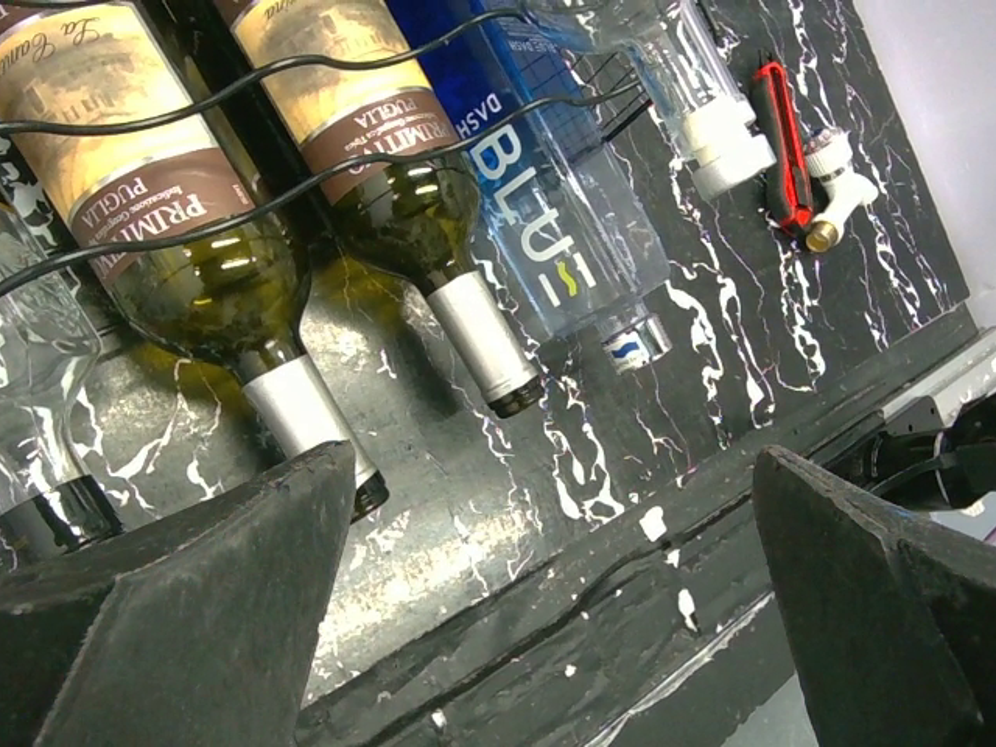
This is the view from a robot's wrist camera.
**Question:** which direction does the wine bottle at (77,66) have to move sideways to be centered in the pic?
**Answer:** Right

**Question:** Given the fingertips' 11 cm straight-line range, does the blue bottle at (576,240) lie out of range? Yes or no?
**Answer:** Yes

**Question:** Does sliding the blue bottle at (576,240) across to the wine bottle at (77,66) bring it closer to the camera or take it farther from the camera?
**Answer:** Closer

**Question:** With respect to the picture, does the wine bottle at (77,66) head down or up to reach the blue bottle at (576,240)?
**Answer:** Down

